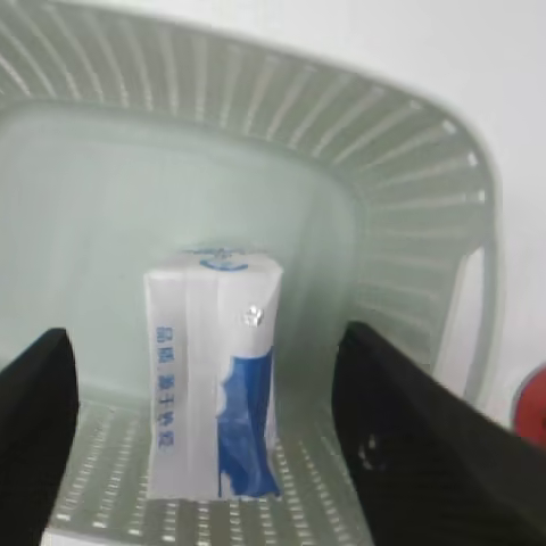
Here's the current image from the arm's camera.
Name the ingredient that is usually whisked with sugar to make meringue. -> Egg whites
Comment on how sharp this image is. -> The image is rather soft and blurry, with little fine detail.
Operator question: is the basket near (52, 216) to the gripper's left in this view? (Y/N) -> Y
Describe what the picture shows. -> A white and blue packet with Chinese characters lies in a pale grey-green slatted basket on a white surface, between two dark gripper fingers.
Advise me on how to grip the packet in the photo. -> Close the gripper gently on its two long sides so the soft wrapping isn't crushed.
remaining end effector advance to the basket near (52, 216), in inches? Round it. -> 5
